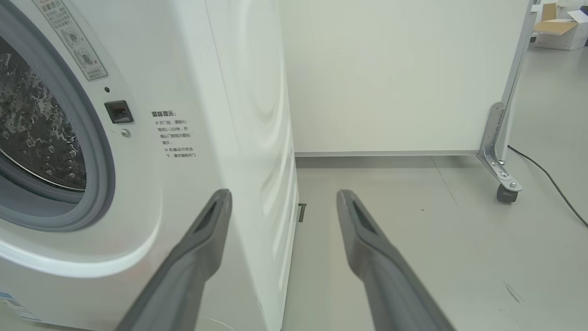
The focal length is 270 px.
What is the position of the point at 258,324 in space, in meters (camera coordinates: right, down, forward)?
(-0.060, 0.261, 0.417)

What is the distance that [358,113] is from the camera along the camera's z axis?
91.0 cm

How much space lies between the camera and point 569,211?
780 millimetres

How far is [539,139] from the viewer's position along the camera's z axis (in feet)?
3.71

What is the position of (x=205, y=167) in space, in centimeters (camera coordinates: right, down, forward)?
(-9.0, 0.2, 26.1)

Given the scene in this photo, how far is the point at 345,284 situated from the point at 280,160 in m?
0.33

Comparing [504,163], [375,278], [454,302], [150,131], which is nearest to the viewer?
[375,278]

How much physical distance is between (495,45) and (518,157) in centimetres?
47.1

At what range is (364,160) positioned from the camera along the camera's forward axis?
42.78 inches

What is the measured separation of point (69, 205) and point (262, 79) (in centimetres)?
35.3

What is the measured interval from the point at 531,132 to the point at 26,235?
165.1 centimetres

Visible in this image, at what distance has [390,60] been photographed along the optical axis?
0.83 m

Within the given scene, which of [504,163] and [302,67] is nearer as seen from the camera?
[302,67]

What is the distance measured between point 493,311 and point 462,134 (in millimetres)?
558

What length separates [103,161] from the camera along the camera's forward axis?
286 mm

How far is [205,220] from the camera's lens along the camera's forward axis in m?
0.09

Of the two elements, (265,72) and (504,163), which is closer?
(265,72)

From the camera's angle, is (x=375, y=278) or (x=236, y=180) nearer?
(x=375, y=278)

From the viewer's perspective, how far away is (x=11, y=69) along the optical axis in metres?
0.54

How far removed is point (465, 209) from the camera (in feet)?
2.69

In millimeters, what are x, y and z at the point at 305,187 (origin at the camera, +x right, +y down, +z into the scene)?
(34, 76, 960)

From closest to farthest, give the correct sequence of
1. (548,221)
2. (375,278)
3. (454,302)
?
(375,278) < (454,302) < (548,221)

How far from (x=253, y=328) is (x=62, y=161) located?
56.1 cm
